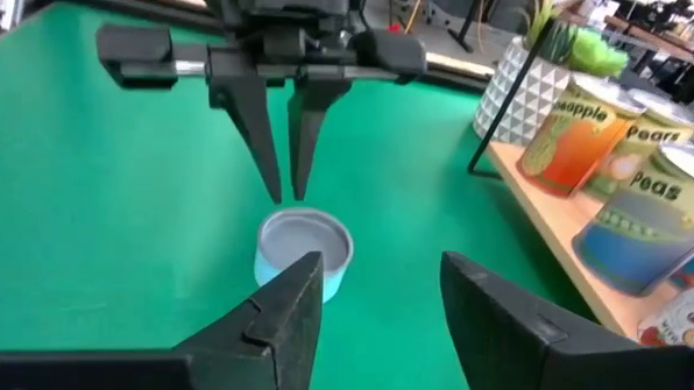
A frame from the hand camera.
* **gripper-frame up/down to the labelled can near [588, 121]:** up by 1.3 centimetres
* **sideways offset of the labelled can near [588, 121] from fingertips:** right by 18.6 centimetres
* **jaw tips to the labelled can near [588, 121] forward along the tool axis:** 23.0 centimetres
